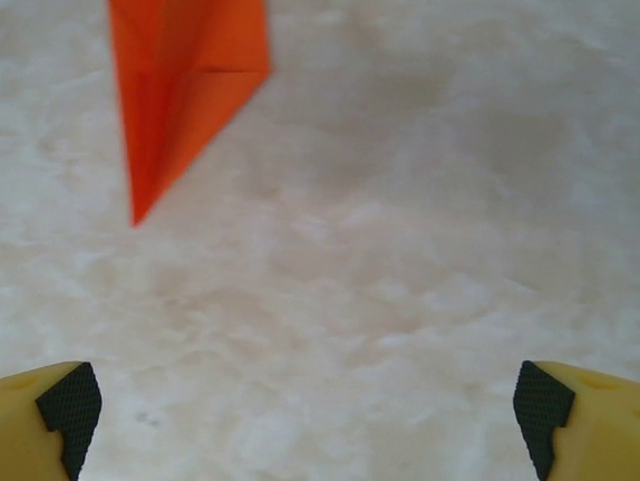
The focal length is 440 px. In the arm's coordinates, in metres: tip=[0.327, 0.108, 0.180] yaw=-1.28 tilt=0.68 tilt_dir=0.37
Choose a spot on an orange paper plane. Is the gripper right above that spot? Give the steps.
Orange paper plane: at (187, 15)
Where the gripper would land: (322, 342)
Offset right in the image ≈ -0.083 m
Offset up in the image ≈ 0.201 m
Image right, in the arm's axes = (cos(yaw), sin(yaw)) = (cos(-1.28), sin(-1.28)) = (0.287, -0.958)
Image up, in the arm's axes = (-sin(yaw), cos(yaw)) = (0.958, 0.287)
Move = offset right × image right + offset up × image up = -0.083 × (0.287, -0.958) + 0.201 × (0.958, 0.287) = (0.169, 0.137) m
Goal = tip + move = (0.327, 0.108) + (0.169, 0.137) = (0.496, 0.245) m
Length of the move = √(0.169² + 0.137²) = 0.218 m
Lined up (within 0.02 m)? 0.218 ≥ 0.02, so no
